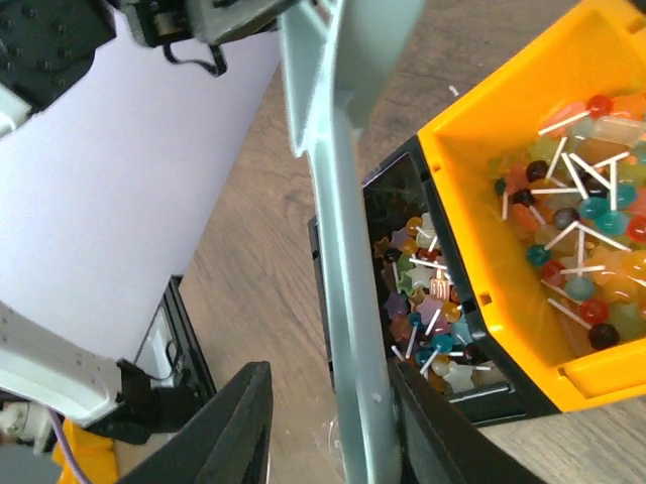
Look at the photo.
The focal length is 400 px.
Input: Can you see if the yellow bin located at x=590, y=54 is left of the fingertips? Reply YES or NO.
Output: NO
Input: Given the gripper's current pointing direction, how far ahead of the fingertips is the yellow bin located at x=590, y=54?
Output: 6.6 in
